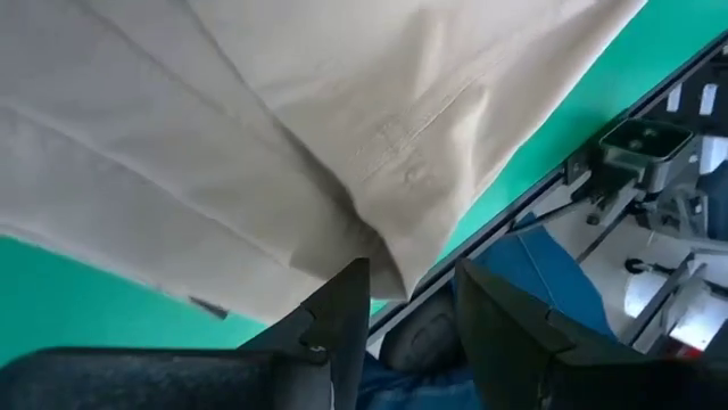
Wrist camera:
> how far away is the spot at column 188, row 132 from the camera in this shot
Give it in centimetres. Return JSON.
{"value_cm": 12.0}
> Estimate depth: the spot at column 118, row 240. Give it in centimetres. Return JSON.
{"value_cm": 12.4}
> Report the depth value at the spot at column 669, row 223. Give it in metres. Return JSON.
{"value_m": 2.224}
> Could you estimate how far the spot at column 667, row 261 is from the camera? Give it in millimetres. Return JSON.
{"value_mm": 2442}
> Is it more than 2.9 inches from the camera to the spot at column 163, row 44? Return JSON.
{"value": true}
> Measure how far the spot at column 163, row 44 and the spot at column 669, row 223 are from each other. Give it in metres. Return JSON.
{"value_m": 2.850}
